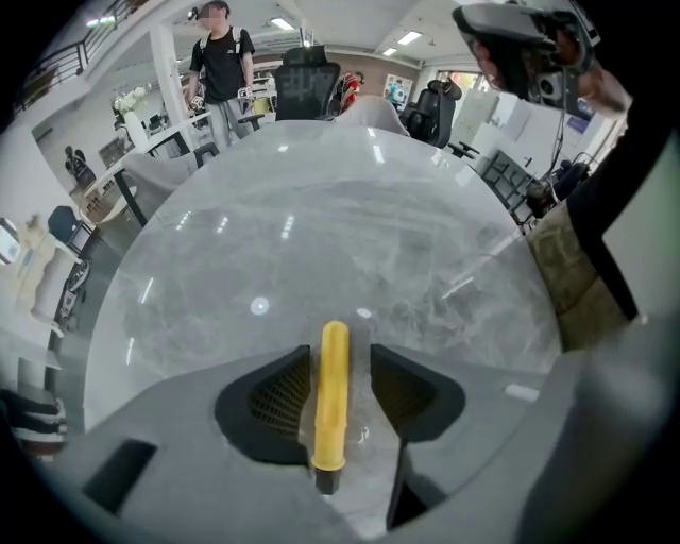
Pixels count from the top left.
### Compare the depth of the spot at column 448, row 286 and the spot at column 461, row 198; which is closer to the camera? Tell me briefly.
The spot at column 448, row 286 is in front.

### Say the depth of the spot at column 290, row 226. A rough figure will do. Tell me briefly.
Roughly 0.16 m from the viewpoint.

### Please estimate how far the spot at column 364, row 231 lies from the spot at column 461, row 198. A rough figure will do. Tell me briefly.
Roughly 0.24 m in a straight line.

### Which is nearest the camera out of the spot at column 364, row 231 and the spot at column 228, row 171? Tell me briefly.
Looks like the spot at column 364, row 231.

### Guess how far the spot at column 424, row 298 is from the lens. A rough figure will do. Tell me briefly.
About 0.14 m.

### Please report the distance between the lens and the spot at column 324, row 302. A rough figure will do. Tell me briefly.
The camera is 0.13 m from the spot at column 324, row 302.

